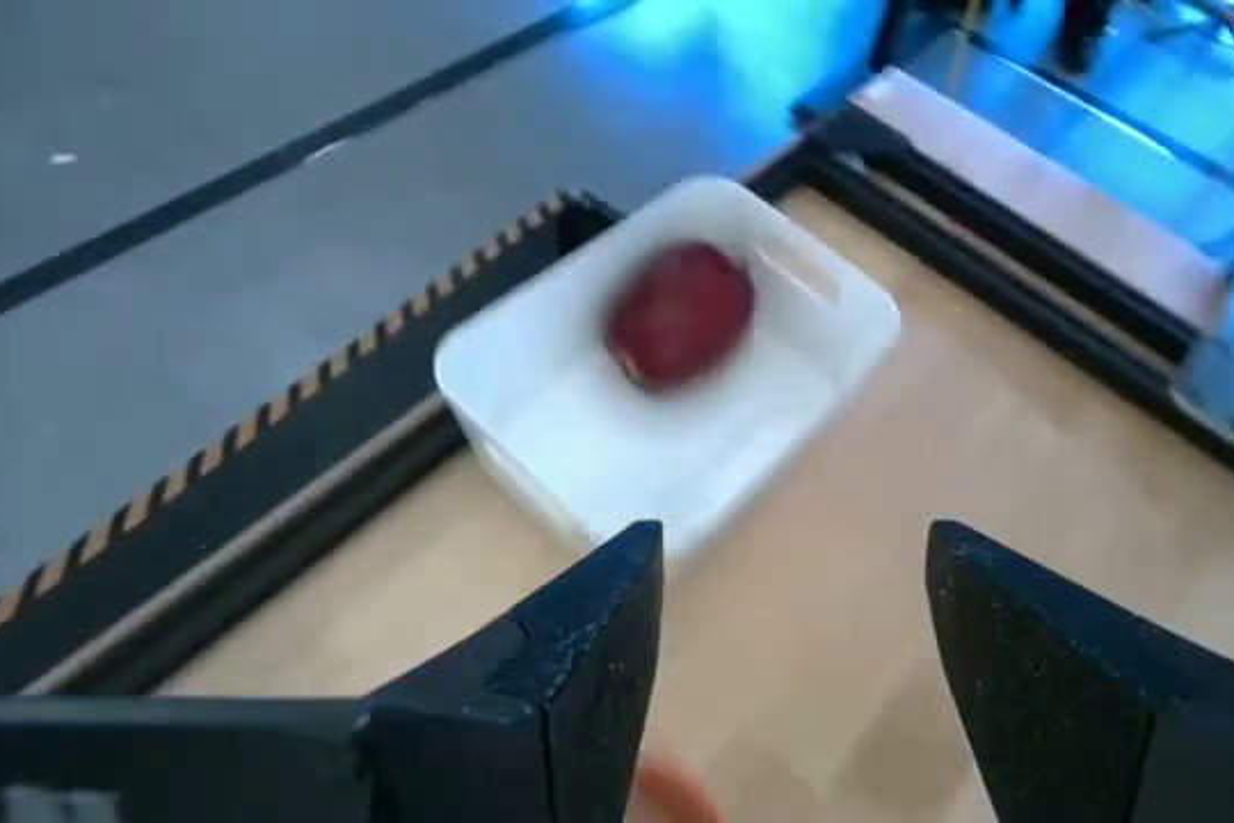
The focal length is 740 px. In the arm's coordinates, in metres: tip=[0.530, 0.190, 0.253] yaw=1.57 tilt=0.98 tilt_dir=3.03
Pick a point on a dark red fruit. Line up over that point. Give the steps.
Dark red fruit: pixel (679, 314)
Going straight down, the gripper lands at: (677, 764)
Gap right in the image ≈ -0.005 m
Gap up in the image ≈ 0.219 m
Image right, in the arm's axes = (cos(yaw), sin(yaw)) = (cos(1.57), sin(1.57)) = (0.001, 1.000)
Image up, in the arm's axes = (-sin(yaw), cos(yaw)) = (-1.000, 0.001)
Move = gap right × image right + gap up × image up = -0.005 × (0.001, 1.000) + 0.219 × (-1.000, 0.001) = (-0.219, -0.005) m
New position = tip + move = (0.530, 0.190) + (-0.219, -0.005) = (0.311, 0.185) m
Distance to move = √((-0.219)² + (-0.005)²) = 0.219 m
Lined up already (within 0.02 m)? 0.219 ≥ 0.02, so no
